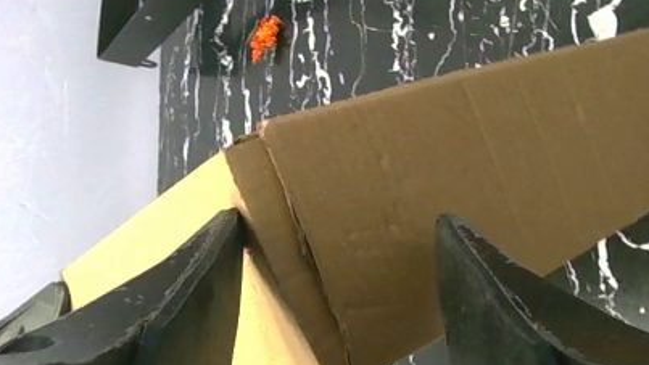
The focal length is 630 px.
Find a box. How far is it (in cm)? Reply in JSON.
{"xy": [551, 148], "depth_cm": 18.9}
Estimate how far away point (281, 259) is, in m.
0.139
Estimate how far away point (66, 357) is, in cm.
6.9
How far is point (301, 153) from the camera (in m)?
0.145
